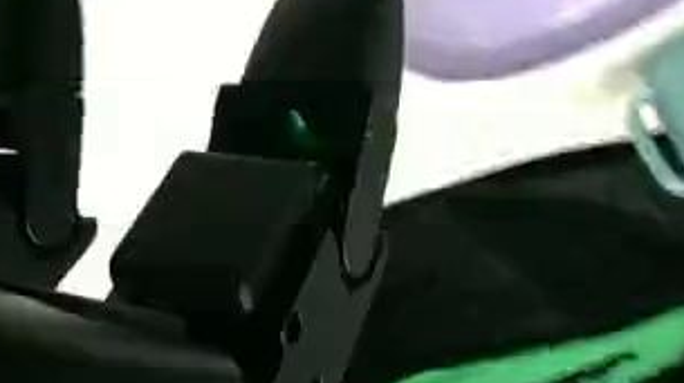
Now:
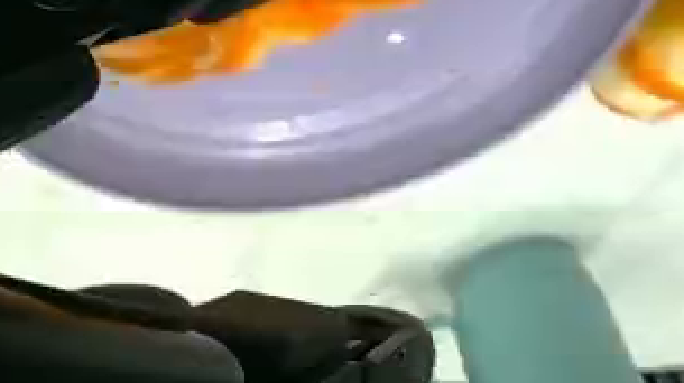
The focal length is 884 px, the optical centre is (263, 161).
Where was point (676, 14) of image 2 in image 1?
out of view
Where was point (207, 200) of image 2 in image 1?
[503, 66]
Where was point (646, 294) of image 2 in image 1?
out of view
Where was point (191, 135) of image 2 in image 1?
[489, 27]
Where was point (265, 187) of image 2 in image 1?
[538, 47]
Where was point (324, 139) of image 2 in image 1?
[573, 7]
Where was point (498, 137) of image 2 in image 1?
out of view
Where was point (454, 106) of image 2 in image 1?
out of view
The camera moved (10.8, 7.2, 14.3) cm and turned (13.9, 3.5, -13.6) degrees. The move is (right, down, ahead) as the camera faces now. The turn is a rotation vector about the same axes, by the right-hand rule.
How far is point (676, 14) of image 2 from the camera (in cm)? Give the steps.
Match in image 1: out of view, so can't triangulate
Estimated depth ~ 25.9 cm
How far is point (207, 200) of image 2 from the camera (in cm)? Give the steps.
Match in image 1: (503, 66)
Lens distortion: small
Without the rotation = (503, 66) rotated by (-13.9, -3.5, 13.6) degrees = (438, 332)
Parallax in x = 438 - 207 = 231 px
Pixels from centre = 438 - 263 = 175 px
Depth = (focal length * move right - pixels from centre * move ahead) / parallax = (884 * 10.8 - 175 * 14.3) / 231 = (9547.2 - 2502.5) / 231 = 7044.7 / 231 = 30.5 cm
